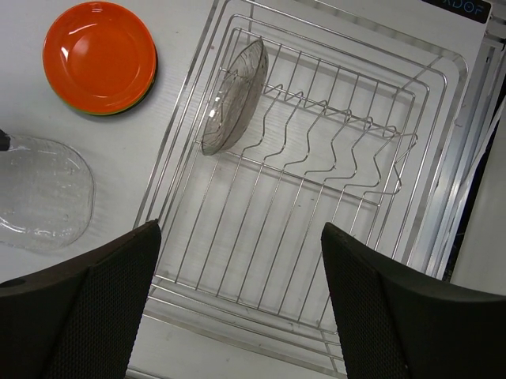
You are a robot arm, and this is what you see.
To find the orange plate located at [99, 54] in a copy of this photo rotated 180 degrees, should you look on the right or left? Return JSON. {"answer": "right"}
Which side of the dish rack located at [341, 145] do I nudge, right or left, so it ends up farther from the middle of the image? Return JSON. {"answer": "left"}
